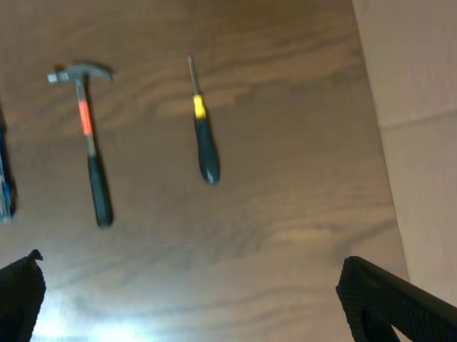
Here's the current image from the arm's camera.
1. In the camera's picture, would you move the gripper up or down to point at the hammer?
For the fingers to point right at the hammer, the wrist-cam view says move up.
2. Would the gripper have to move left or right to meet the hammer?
The side of the gripper that the hammer is on is the left.
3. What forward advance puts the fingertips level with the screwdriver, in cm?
The forward distance from the fingertips along the tool axis to the screwdriver is 25.8cm.
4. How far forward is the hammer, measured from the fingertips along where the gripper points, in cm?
To be level with the hammer, the gripper must still advance 28.5cm.
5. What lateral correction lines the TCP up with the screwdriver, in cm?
The horizontal offset in the image from the tool tip to the screwdriver is 1.9cm right.
